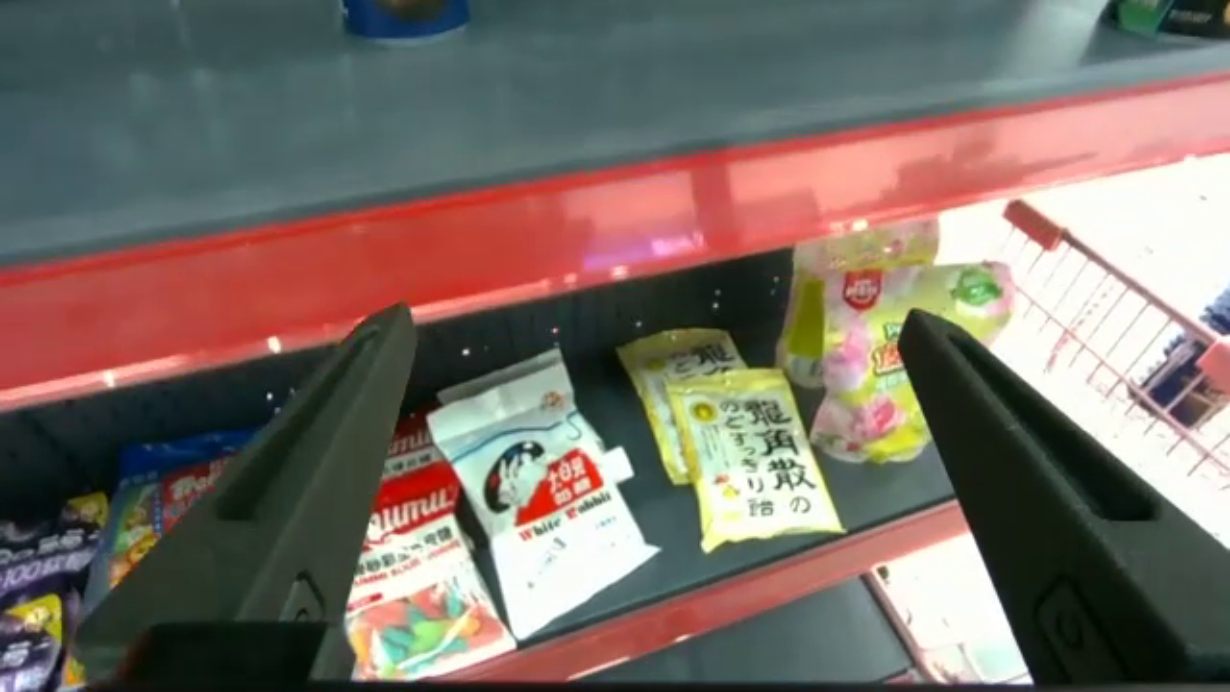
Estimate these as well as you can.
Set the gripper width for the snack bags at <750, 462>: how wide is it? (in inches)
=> ~4.9 in
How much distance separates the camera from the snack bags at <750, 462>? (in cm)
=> ~59.9 cm
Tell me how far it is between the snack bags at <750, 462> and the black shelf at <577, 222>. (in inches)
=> ~16.9 in
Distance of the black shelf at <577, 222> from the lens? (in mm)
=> ~221 mm
